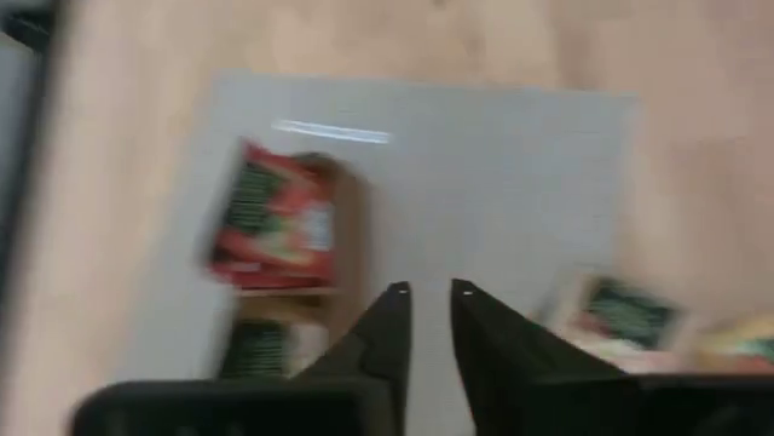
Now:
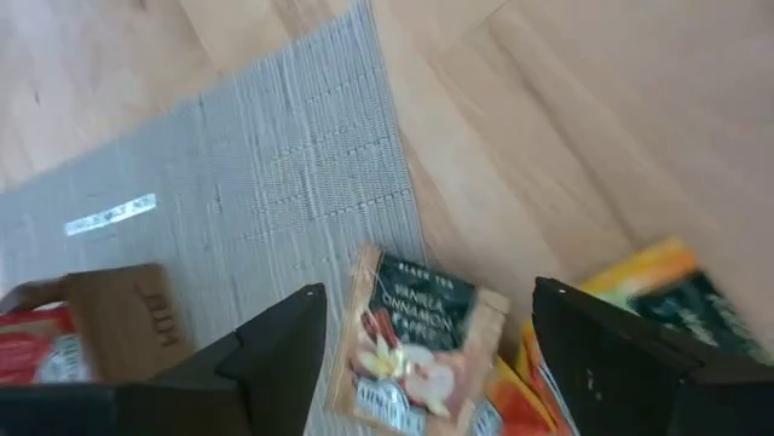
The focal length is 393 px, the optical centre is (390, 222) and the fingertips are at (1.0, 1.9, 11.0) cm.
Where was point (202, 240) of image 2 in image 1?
[411, 185]
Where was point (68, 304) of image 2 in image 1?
[324, 180]
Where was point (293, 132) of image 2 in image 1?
[531, 148]
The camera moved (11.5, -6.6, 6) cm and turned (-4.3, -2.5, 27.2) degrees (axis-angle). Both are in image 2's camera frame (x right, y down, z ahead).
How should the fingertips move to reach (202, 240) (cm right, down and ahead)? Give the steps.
Same point in image 1: (411, 185)
Lens distortion: small
With the camera's turn undone = (411, 185) rotated by (4.3, 2.5, -27.2) degrees = (401, 146)
Parallax in x = 401 - 202 = 199 px
Pixels from centre = 401 - 390 = 11 px
Depth = (focal length * move right - pixels from centre * move ahead) / parallax = (393 * 11.5 - 11 * 6) / 199 = (4519.5 - 66) / 199 = 4453.5 / 199 = 22.4 cm
Right of the camera = (x - centre x) * depth / focal length = (202 - 390) * 22.4 / 393 = -10.7 cm
Down from the camera = (y - centre y) * depth / focal length = (240 - 222) * 22.4 / 393 = 1.0 cm
Offset = (right, down, depth) - fingertips = (-10.7, 1.0, 22.4) - (1.0, 1.9, 11.0) = (-11.7, -0.9, 11.4) cm
Is that point where the fingertips would close? no
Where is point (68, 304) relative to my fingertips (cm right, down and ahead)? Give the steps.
Same point in image 1: (324, 180)
Lens distortion: small
With the camera's turn undone = (324, 180) rotated by (4.3, 2.5, -27.2) degrees = (322, 182)
Parallax in x = 322 - 68 = 254 px
Pixels from centre = 322 - 390 = -68 px
Depth = (focal length * move right - pixels from centre * move ahead) / parallax = (393 * 11.5 - (-68) * 6) / 254 = (4519.5 - (-408)) / 254 = 4927.5 / 254 = 19.4 cm
Right of the camera ≈ -16.1 cm
Down from the camera ≈ 4.1 cm
Offset = (right, down, depth) - fingertips = (-16.1, 4.1, 19.4) - (1.0, 1.9, 11.0) = (-17.1, 2.2, 8.4) cm
Is that point where the fingertips would close? no
